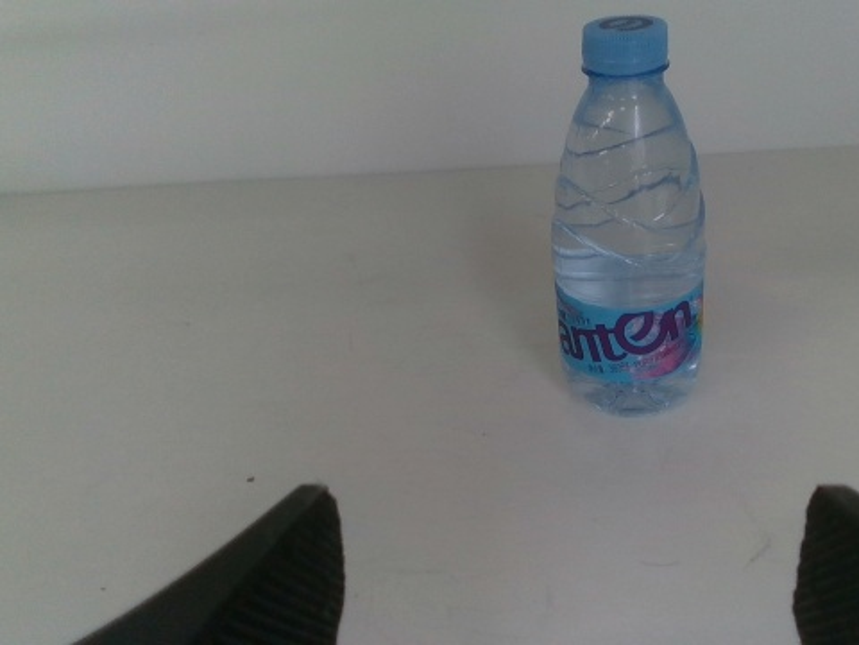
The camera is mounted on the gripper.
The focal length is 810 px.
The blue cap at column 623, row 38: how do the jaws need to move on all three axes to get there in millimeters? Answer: right: 25; up: 65; forward: 197
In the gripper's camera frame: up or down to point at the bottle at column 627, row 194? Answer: up
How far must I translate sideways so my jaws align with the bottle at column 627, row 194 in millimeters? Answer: right: 30
